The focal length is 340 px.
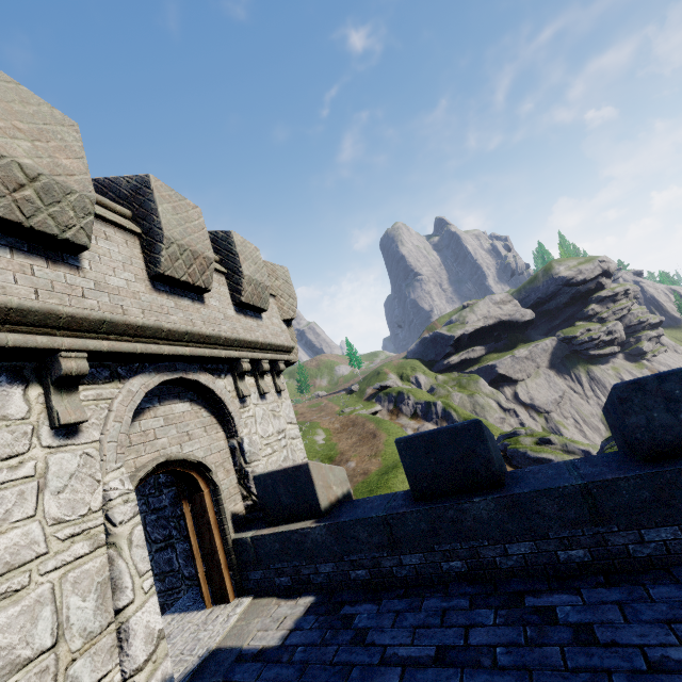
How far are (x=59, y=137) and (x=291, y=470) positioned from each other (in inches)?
231

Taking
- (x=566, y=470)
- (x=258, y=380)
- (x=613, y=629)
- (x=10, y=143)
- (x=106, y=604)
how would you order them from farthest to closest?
(x=258, y=380), (x=566, y=470), (x=106, y=604), (x=10, y=143), (x=613, y=629)

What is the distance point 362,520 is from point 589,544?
2.96 m

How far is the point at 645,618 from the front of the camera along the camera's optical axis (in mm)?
3330

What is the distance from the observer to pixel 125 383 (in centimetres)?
514

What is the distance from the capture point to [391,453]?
126ft

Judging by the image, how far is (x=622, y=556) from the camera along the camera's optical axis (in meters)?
4.02

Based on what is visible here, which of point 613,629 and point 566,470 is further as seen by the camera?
point 566,470

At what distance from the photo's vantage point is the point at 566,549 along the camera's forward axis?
13.9 feet

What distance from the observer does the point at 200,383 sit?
22.0ft

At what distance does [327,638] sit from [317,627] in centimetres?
36

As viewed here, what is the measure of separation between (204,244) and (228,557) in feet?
19.6

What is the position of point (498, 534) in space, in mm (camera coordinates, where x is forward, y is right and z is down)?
(4559, 2101, 2586)

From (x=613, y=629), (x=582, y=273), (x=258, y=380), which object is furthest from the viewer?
(x=582, y=273)

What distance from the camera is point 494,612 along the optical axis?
13.3ft

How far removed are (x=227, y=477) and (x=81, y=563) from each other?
327 cm

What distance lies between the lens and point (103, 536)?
4129 millimetres

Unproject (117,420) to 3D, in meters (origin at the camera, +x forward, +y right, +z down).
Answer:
(4.72, -3.09, 1.10)

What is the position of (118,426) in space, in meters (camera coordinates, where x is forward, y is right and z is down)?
(4.71, -3.07, 1.18)

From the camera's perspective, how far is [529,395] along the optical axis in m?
66.1

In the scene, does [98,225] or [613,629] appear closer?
[613,629]

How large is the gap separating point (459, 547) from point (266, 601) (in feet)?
11.5
